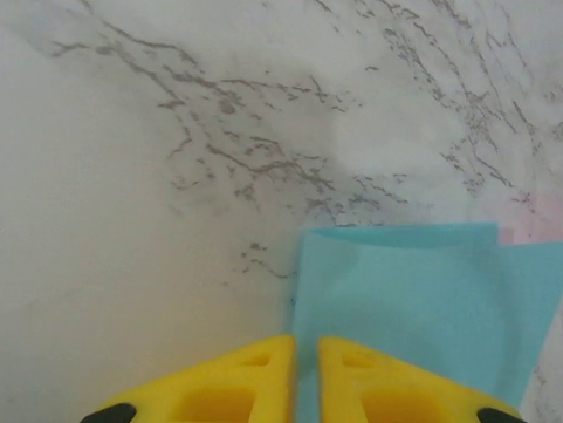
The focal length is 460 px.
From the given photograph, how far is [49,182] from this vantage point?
71mm

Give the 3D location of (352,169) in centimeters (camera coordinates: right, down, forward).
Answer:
(1.8, -1.0, 11.1)

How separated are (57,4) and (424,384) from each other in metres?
0.080

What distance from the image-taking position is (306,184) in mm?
102

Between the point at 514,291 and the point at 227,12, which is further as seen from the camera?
the point at 514,291

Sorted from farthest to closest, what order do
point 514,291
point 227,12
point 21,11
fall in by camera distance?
point 514,291 > point 227,12 > point 21,11

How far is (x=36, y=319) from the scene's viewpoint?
0.070 metres

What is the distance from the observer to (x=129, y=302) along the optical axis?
0.078 m

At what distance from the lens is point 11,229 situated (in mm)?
68

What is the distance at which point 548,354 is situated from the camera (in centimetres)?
18.7

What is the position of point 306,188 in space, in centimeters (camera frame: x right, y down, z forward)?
(0.6, -0.5, 10.2)

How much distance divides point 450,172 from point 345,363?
0.083m

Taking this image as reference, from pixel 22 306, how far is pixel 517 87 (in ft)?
0.556

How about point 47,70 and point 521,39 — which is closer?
point 47,70

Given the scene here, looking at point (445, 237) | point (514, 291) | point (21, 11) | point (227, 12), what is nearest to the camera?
point (21, 11)

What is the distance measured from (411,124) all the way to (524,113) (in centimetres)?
7.2

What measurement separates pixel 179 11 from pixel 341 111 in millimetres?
43

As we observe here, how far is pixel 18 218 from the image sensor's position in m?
0.068

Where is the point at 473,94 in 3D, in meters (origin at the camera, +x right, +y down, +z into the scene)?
(0.062, -0.038, 0.146)

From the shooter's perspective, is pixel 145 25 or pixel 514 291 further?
pixel 514 291

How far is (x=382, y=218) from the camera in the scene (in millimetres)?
119

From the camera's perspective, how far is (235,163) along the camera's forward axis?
0.091 meters

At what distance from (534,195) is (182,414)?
0.162m
